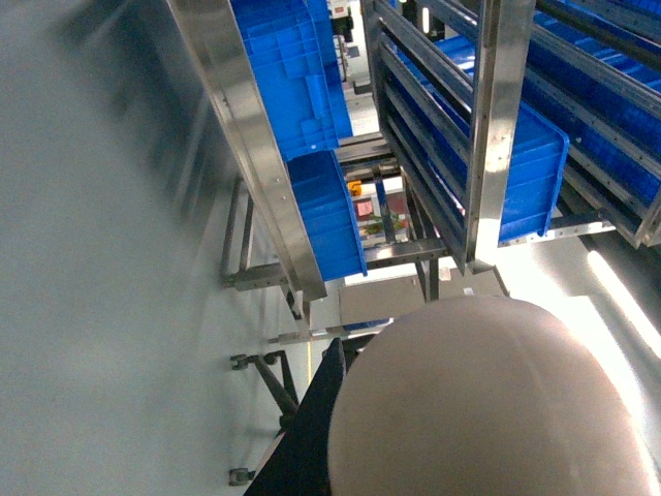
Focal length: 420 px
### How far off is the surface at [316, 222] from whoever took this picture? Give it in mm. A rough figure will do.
1269 mm

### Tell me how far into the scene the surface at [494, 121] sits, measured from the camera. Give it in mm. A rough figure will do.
874 mm

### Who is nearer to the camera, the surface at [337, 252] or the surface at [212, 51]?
The surface at [212, 51]

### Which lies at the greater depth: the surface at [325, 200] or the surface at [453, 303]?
The surface at [325, 200]

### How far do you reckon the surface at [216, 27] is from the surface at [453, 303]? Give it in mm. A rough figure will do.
845 mm

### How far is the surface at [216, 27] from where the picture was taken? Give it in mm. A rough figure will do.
770 mm

